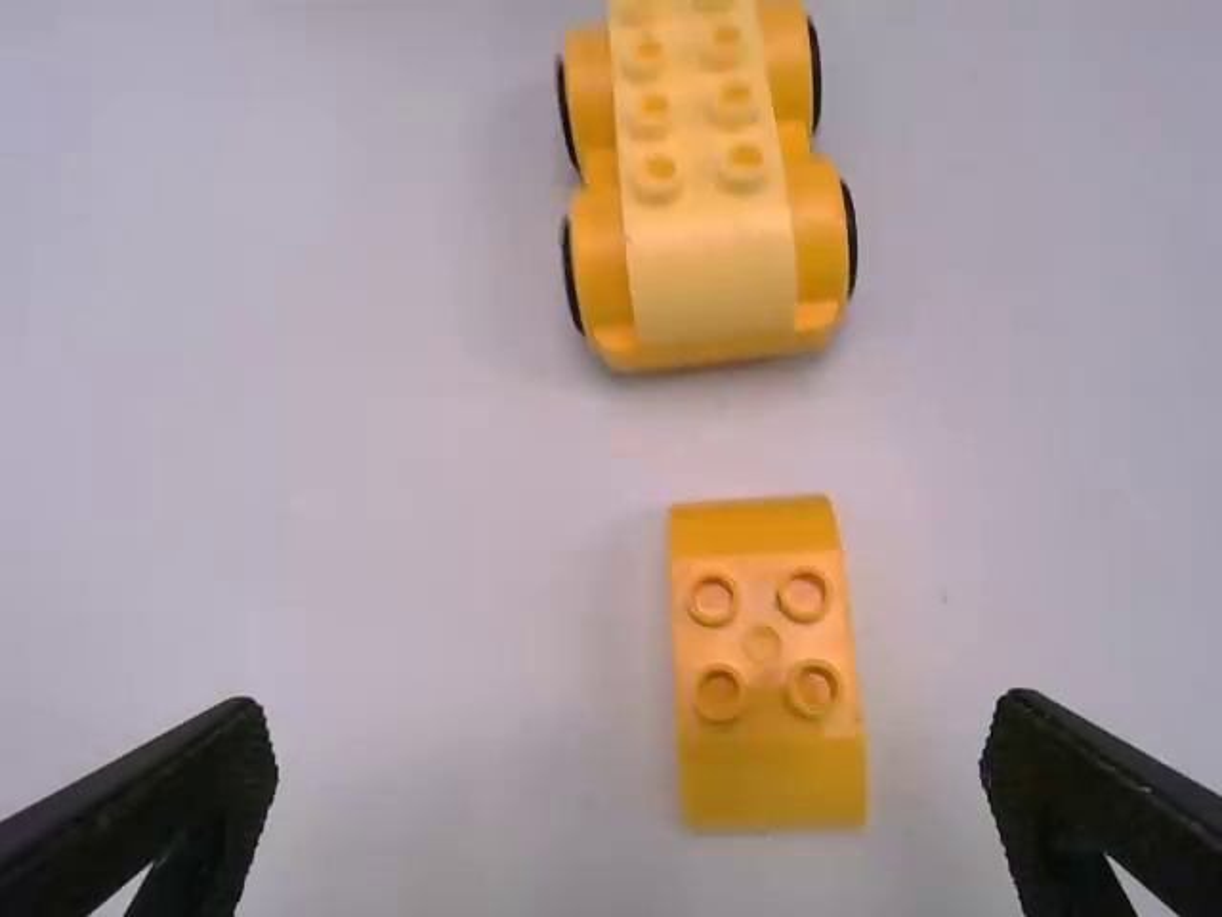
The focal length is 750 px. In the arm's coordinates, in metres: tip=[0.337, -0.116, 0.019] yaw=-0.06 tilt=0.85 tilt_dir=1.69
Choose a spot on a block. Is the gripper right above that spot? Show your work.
Block: at (768, 755)
Where the gripper would land: (672, 742)
Error right in the picture ≈ 0.016 m
Error up in the picture ≈ -0.002 m
Picture right, in the arm's axes = (cos(yaw), sin(yaw)) = (cos(-0.06), sin(-0.06)) = (0.998, -0.060)
Picture up, in the arm's axes = (-sin(yaw), cos(yaw)) = (0.060, 0.998)
Move = error right × picture right + error up × picture up = 0.016 × (0.998, -0.060) + (-0.002) × (0.060, 0.998) = (0.016, -0.003) m
New position = tip + move = (0.337, -0.116) + (0.016, -0.003) = (0.353, -0.119) m
Distance to move = √(0.016² + (-0.003)²) = 0.016 m
Lined up (within 0.02 m)? 0.016 < 0.02, so yes
